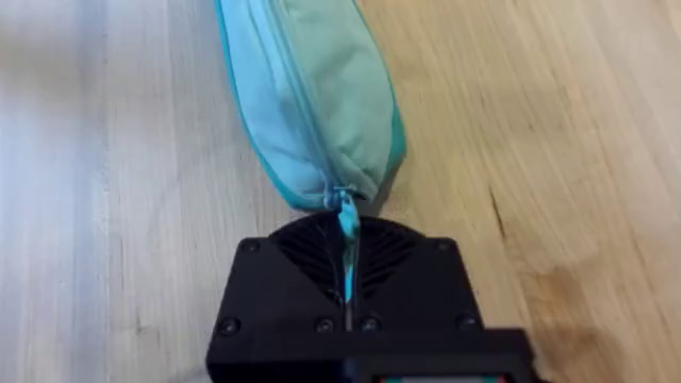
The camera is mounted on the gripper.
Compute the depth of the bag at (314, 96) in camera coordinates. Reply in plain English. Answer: Depth: 7.0 inches.
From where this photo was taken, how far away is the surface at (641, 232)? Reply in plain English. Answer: It's 8.2 inches away.
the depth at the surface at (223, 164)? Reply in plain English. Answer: I'd say 9.5 inches.
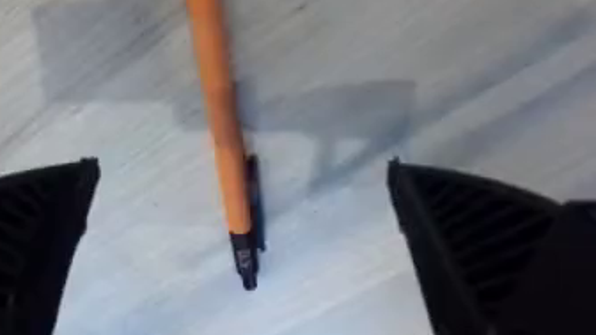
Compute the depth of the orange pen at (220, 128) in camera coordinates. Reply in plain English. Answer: Depth: 9.5 inches.
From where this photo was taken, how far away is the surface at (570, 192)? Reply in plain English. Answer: It's 10.7 inches away.
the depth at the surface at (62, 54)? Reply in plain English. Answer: I'd say 9.0 inches.
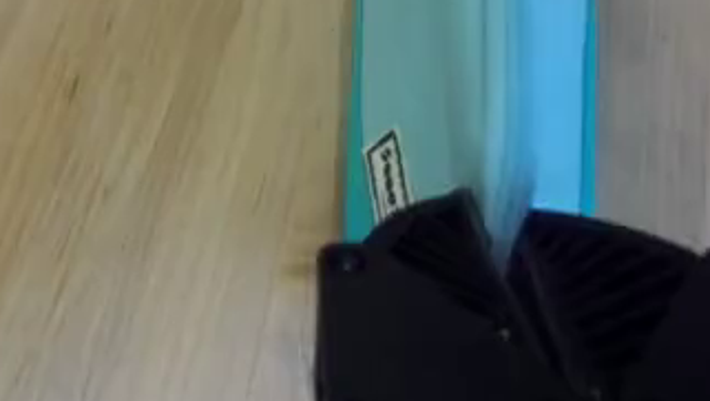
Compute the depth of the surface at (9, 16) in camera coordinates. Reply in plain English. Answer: Depth: 12.8 inches.
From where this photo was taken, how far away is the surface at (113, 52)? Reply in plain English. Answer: It's 12.4 inches away.
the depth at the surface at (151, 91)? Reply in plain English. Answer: I'd say 12.2 inches.
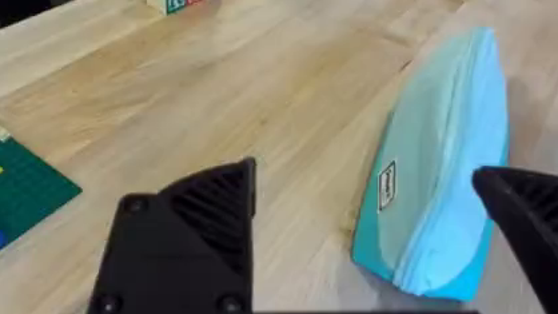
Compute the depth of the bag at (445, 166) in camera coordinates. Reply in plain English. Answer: Depth: 10.1 inches.
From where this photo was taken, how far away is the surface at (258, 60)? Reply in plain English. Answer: It's 18.3 inches away.
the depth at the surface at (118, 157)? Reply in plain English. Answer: I'd say 13.8 inches.
